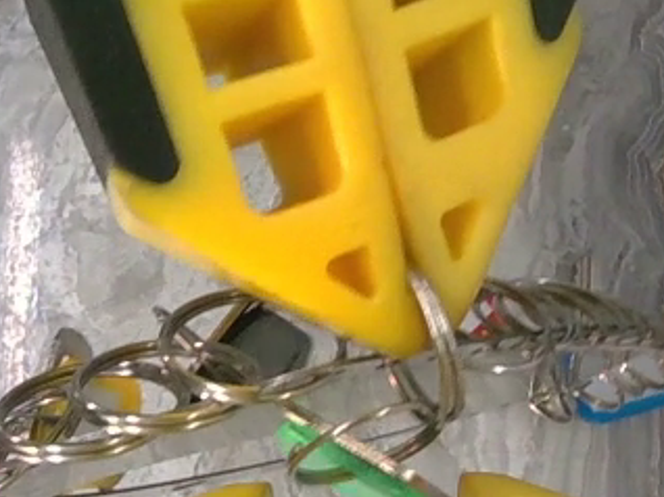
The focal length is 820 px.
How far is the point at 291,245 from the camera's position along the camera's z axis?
3.10 inches

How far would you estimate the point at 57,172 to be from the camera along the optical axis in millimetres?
274

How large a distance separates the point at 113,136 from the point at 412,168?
0.029 m

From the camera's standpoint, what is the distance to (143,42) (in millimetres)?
68

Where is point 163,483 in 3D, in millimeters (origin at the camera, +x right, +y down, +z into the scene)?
(-48, 67, 238)

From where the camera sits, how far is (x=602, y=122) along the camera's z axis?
0.280 metres

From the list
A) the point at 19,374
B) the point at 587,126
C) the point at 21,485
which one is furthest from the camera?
the point at 587,126

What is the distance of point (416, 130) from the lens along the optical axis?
0.263 ft

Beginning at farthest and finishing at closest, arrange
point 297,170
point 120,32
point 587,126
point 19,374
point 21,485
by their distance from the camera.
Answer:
point 587,126
point 19,374
point 21,485
point 297,170
point 120,32

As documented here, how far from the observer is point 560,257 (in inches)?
10.53

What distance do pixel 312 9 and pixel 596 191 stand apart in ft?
0.723

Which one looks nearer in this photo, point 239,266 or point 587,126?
point 239,266

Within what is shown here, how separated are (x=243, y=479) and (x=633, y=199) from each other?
0.514 ft

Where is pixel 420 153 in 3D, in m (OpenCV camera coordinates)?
(0.009, -0.010, 0.081)

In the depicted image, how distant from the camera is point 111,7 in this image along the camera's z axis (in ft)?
0.218

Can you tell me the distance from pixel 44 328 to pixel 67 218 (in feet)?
0.120

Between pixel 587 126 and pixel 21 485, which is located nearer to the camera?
pixel 21 485

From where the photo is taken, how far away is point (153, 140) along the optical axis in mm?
71

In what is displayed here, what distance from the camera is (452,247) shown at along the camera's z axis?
0.089m

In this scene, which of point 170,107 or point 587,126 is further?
point 587,126

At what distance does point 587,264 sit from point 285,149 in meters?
0.201

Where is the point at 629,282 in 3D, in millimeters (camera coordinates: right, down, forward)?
(98, 11, 265)
